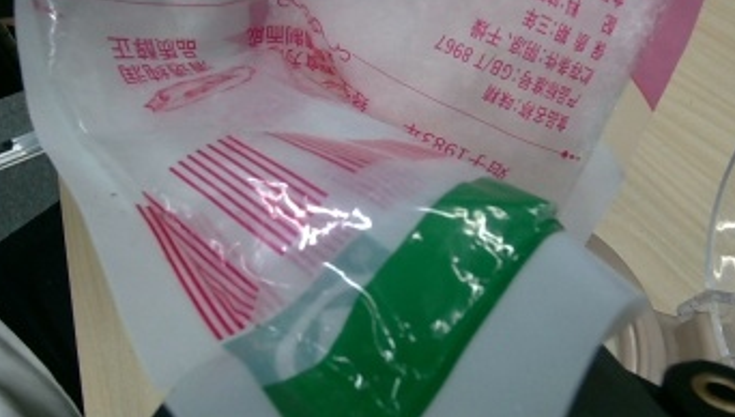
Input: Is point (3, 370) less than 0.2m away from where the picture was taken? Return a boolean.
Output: False
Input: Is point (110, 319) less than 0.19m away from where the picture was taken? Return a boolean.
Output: False
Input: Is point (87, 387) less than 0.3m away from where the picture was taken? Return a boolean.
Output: True
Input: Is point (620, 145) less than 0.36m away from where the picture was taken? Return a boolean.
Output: True
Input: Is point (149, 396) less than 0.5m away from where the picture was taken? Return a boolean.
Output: True
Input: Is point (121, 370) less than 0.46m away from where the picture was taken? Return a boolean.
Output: True
